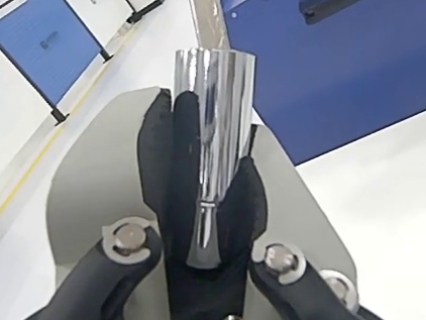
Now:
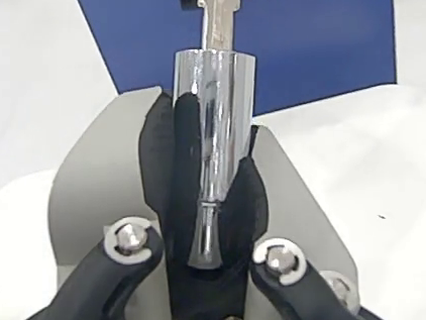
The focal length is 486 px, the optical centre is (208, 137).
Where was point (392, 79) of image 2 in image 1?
out of view
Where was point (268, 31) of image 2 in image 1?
[403, 25]
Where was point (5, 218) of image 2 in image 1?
hidden
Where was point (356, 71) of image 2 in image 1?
out of view
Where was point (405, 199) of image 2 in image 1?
out of view
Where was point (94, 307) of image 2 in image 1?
on the gripper
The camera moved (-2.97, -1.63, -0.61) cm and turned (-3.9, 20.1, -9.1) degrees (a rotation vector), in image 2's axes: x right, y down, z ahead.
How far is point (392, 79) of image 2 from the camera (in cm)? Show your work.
Same point in image 1: out of view, so can't triangulate
Estimated depth ~ 70.8 cm
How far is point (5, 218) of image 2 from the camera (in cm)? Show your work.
Same point in image 1: hidden, so can't triangulate
Estimated depth ~ 62.6 cm
